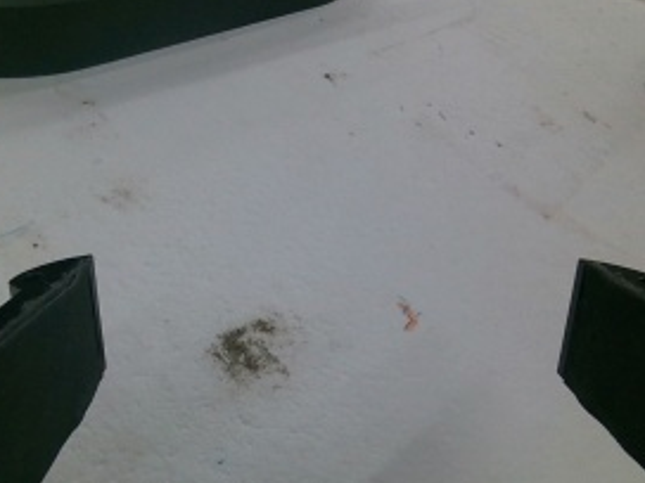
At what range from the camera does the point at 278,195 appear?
195 millimetres

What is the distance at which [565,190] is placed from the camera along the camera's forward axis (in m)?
0.242

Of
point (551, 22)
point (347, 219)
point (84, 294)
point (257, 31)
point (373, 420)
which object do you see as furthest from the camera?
point (551, 22)

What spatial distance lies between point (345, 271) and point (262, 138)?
7.2cm

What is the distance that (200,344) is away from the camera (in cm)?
14.8

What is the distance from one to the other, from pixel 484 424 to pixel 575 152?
0.543 feet

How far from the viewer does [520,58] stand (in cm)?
32.0

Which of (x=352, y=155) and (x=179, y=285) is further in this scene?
(x=352, y=155)

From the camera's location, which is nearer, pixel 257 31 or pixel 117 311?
pixel 117 311

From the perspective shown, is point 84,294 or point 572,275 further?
point 572,275

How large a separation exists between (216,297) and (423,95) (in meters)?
0.164

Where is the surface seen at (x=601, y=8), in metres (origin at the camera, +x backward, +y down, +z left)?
(-0.407, -0.176, -0.208)

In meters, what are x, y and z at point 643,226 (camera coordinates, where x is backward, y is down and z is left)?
(-0.239, -0.007, -0.141)

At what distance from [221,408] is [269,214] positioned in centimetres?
7.6

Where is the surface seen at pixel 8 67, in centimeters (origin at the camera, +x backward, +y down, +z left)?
(-19.8, -7.1, 12.8)

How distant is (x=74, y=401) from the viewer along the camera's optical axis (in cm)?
8.0

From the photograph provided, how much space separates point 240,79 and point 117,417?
0.165m

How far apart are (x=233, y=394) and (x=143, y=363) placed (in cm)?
2.7

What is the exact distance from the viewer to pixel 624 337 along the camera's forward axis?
8.6cm

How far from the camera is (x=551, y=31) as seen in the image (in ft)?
1.172

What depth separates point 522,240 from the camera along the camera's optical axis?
0.699 ft

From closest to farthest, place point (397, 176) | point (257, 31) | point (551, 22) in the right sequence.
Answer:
point (397, 176) → point (257, 31) → point (551, 22)

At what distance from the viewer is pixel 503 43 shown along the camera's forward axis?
328 millimetres
